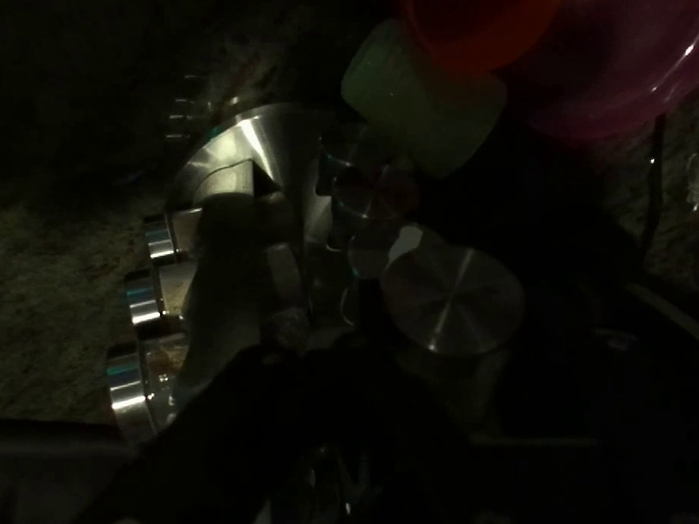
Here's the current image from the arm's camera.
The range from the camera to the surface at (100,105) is 361 millimeters.
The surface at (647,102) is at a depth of 405 millimeters.
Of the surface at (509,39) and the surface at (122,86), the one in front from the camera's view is the surface at (509,39).
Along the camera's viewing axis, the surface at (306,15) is 356 millimeters out.
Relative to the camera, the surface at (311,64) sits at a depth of 373 millimeters.
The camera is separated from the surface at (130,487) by 83 millimeters.
